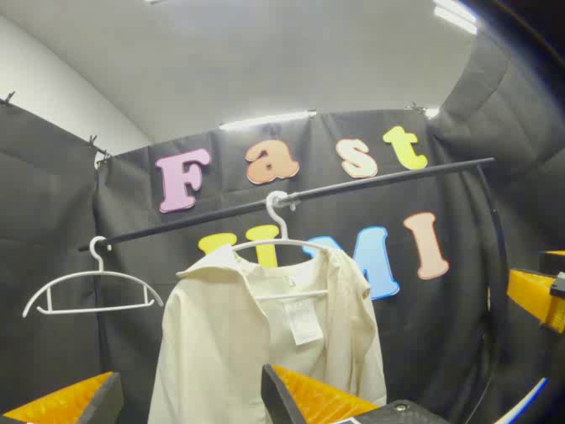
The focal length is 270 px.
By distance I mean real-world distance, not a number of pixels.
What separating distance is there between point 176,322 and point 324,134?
2.719 feet

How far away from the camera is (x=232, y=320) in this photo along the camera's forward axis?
0.223m

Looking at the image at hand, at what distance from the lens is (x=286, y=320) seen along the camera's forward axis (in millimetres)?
285

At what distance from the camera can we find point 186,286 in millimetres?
231

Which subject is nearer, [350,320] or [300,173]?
[350,320]

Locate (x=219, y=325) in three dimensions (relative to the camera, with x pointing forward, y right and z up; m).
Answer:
(0.223, -0.052, -0.118)

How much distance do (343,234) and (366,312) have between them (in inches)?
19.80

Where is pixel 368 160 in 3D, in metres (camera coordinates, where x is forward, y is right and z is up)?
(0.850, 0.295, 0.192)

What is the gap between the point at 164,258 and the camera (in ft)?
2.387

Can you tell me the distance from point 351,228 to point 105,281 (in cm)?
76.6

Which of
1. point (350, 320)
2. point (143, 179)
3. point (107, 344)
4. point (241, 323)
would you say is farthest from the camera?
point (143, 179)

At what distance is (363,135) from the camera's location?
2.907ft

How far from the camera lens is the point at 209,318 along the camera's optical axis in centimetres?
22.4

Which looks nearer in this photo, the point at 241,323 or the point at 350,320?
the point at 241,323

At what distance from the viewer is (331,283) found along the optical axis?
1.023 ft

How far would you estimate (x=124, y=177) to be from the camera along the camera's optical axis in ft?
2.661

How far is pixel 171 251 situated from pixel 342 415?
75.4 centimetres

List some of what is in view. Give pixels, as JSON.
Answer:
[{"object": "empty white hanger", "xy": [93, 290]}, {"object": "cream shirt", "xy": [230, 353]}, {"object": "black rail", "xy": [323, 192]}]
